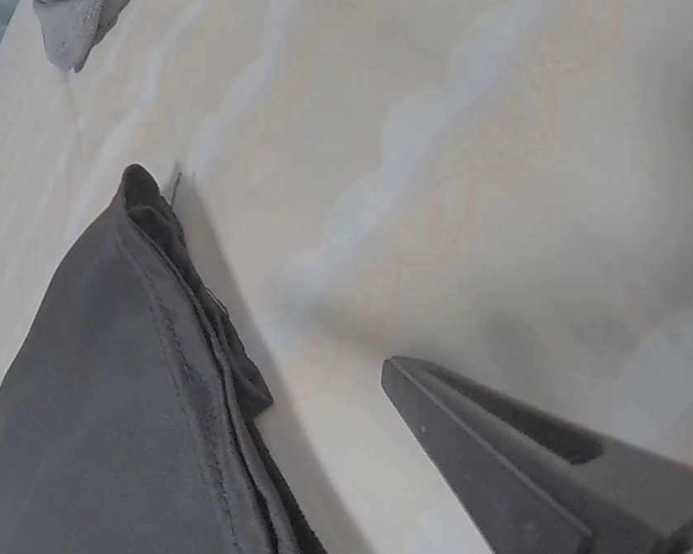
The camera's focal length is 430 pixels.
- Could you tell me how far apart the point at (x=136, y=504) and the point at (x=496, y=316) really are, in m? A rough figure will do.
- About 0.13 metres, straight-line.
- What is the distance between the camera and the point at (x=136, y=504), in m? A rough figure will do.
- Its depth is about 0.13 metres.
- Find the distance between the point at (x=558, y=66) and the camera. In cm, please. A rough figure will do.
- The camera is 9 centimetres from the point at (x=558, y=66).
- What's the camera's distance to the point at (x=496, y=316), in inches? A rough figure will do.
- 4 inches.
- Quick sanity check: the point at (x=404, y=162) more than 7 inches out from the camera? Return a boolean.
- False
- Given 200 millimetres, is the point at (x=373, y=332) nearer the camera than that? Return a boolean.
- True
